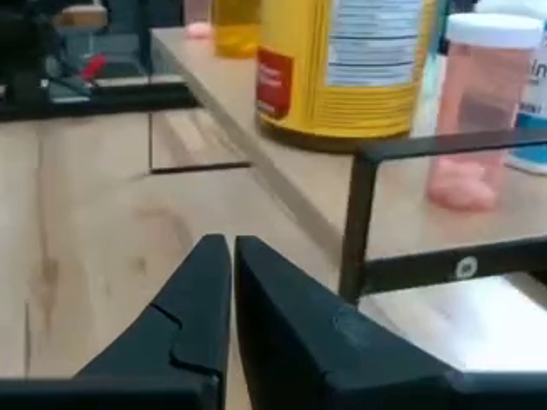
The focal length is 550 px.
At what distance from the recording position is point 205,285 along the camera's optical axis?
0.082 meters

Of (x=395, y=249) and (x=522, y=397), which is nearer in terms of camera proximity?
(x=522, y=397)

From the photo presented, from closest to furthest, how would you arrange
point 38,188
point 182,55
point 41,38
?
point 182,55, point 38,188, point 41,38

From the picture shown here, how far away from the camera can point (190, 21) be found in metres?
0.466

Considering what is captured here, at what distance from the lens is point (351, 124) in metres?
0.225

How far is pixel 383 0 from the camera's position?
20.6cm

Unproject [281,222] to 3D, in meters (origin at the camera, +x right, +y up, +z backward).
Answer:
(0.005, -0.015, -0.490)

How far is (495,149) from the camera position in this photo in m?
0.178

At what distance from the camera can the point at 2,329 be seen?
1.096 feet

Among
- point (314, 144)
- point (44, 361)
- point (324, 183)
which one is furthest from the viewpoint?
point (44, 361)

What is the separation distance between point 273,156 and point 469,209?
0.076 m

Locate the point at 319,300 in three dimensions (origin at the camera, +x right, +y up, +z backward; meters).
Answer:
(0.006, -0.013, -0.081)

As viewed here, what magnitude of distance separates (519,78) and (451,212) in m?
0.046

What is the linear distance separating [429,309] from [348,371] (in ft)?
1.139

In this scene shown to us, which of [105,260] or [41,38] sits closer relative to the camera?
[105,260]

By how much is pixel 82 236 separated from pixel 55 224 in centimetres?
3.4

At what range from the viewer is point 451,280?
17.2cm

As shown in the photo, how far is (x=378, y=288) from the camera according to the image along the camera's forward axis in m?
0.164

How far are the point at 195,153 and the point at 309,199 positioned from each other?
444mm

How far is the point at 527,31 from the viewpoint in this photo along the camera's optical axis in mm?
174

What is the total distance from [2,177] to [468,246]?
0.493 m

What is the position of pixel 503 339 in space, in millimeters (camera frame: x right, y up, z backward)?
(139, -82, -368)

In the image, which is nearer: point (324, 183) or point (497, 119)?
point (497, 119)
